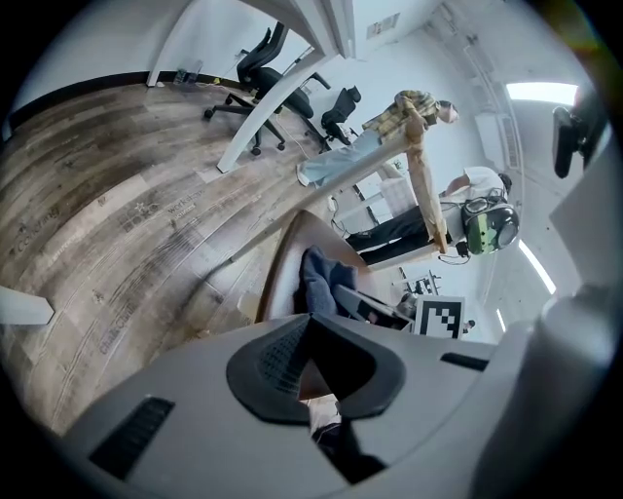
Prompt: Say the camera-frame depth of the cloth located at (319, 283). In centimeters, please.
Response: 21.2 centimeters.

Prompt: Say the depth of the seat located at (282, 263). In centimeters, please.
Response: 21.4 centimeters.

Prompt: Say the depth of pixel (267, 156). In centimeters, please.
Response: 101.5 centimeters.

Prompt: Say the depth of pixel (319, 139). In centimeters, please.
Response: 238.5 centimeters.

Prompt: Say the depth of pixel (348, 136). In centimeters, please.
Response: 200.6 centimeters.

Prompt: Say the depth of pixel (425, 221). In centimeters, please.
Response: 34.7 centimeters.

